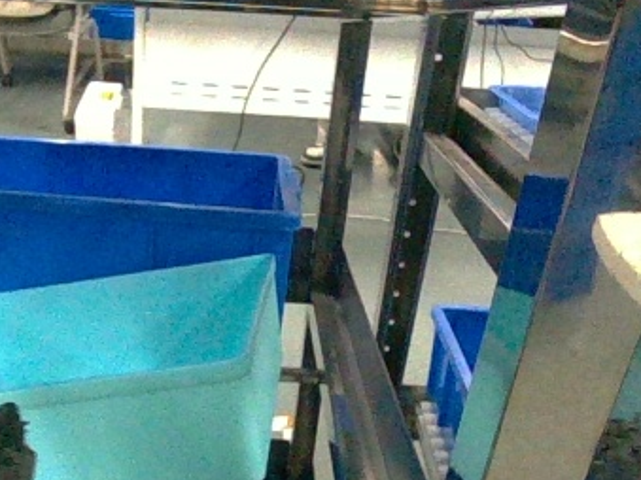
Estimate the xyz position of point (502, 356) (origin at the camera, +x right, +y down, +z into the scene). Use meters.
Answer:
(0.062, 0.041, 0.273)

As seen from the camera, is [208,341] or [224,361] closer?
[224,361]

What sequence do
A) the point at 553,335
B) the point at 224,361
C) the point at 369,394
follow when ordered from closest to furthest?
the point at 553,335
the point at 224,361
the point at 369,394

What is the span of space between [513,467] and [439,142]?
25.88 inches

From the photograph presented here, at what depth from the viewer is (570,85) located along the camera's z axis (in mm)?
228

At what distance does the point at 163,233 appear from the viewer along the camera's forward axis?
72.2 cm

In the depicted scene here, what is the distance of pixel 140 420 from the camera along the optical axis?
50.6 centimetres

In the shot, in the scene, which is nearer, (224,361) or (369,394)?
(224,361)

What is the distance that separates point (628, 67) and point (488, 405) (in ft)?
0.42

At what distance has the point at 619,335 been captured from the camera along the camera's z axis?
25.3 cm

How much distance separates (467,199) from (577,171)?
0.51 m

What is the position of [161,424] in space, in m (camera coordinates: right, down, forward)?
(-0.108, 0.125, 0.507)

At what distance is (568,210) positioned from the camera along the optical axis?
0.23 meters

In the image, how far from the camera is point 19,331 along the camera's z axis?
28.48 inches

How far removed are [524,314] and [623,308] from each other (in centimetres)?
2.9

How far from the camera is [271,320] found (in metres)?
0.62

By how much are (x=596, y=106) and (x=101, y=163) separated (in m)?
0.89

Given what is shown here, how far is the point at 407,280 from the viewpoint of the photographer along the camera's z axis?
3.455ft

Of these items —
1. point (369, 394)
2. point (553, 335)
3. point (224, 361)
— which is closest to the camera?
point (553, 335)

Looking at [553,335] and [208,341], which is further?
[208,341]

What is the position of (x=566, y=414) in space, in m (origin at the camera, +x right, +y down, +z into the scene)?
(0.083, 0.060, 0.269)

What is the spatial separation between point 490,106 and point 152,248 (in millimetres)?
566

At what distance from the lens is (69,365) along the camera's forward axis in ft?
2.40
